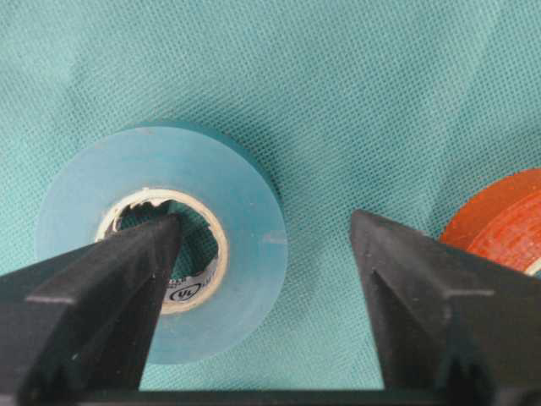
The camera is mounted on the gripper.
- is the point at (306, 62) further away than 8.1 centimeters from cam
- yes
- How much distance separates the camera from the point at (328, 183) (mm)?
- 166 millimeters
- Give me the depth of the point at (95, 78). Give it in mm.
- 157 millimeters
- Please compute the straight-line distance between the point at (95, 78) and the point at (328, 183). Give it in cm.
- 7.5 centimeters
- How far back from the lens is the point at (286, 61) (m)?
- 0.156 meters
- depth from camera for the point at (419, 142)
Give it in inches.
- 6.4 inches
